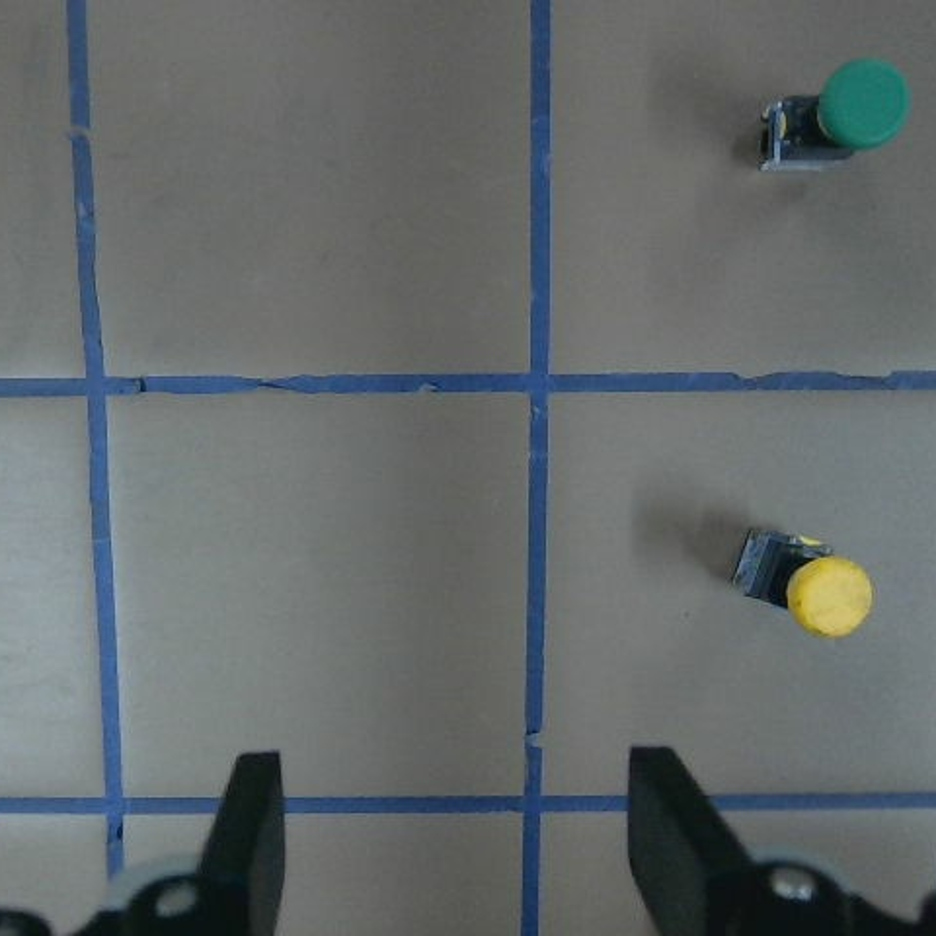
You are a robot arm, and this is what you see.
What's the depth of the round yellow cap in this frame?
[A] 14.9 cm
[B] 42.1 cm
[C] 8.8 cm
[D] 25.0 cm
Answer:
B
How wide must the gripper open to fit around the round yellow cap?
[A] 3.9 cm
[B] 14.0 cm
[C] 7.4 cm
Answer:
A
